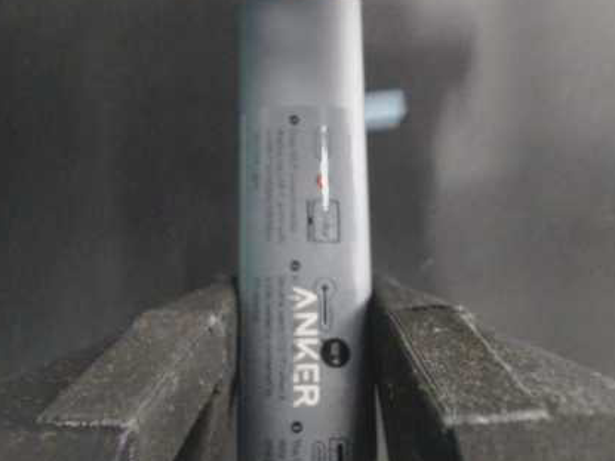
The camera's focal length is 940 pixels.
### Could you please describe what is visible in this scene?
A long grey object with the word ANKER on it stands upright in the view, between two dark, worn gripper fingers. It seems to have a label or film with small printed text and diagrams. The background is dark grey and blurry, with a small pale blue piece showing to the right of the object.

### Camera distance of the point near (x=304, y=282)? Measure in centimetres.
14.3 cm

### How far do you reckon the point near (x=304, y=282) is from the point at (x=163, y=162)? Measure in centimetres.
4.1 cm

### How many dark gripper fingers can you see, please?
There are two dark gripper fingers.

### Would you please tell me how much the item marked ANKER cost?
I can't tell its price from this photo.

